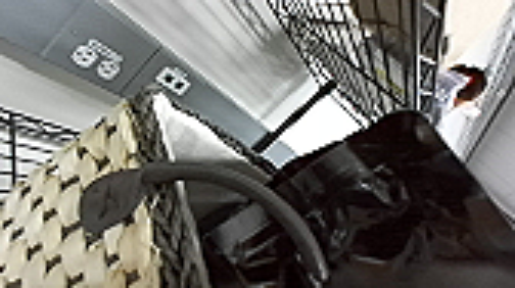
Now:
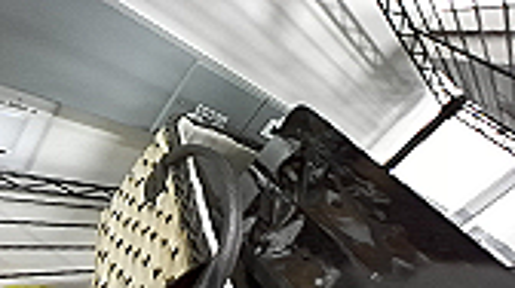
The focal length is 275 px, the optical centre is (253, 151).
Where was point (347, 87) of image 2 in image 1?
[241, 55]
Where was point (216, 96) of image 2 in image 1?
[110, 34]
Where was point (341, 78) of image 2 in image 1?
[235, 45]
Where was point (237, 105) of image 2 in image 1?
[131, 48]
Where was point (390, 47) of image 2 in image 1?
[274, 25]
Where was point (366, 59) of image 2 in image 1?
[255, 32]
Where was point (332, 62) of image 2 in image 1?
[226, 29]
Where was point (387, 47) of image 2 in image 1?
[272, 25]
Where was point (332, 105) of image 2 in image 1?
[228, 69]
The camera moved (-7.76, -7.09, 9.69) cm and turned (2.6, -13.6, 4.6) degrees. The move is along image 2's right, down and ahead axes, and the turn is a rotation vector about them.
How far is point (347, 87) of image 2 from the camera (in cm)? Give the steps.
In image 1: (241, 55)
Lens distortion: small
Without the rotation = (241, 55) rotated by (-2.6, 13.6, -4.6) degrees = (299, 66)
Disparity in x = 299 - 347 = -48 px
Pixels from centre = 299 - 253 = 46 px
Depth = (focal length * move right - pixels from centre * move ahead) / disparity = (275 * (-7.76) - 46 * 9.69) / (-48) = (-2134 - 445.74) / (-48) = -2579.74 / (-48) = 53.7 cm
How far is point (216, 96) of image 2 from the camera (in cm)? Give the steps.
In image 1: (110, 34)
Lens distortion: small
Without the rotation = (110, 34) rotated by (-2.6, 13.6, -4.6) degrees = (179, 66)
Disparity in x = 179 - 216 = -37 px
Pixels from centre = 179 - 253 = -74 px
Depth = (focal length * move right - pixels from centre * move ahead) / disparity = (275 * (-7.76) - (-74) * 9.69) / (-37) = (-2134 - (-717.06)) / (-37) = -1416.94 / (-37) = 38.3 cm
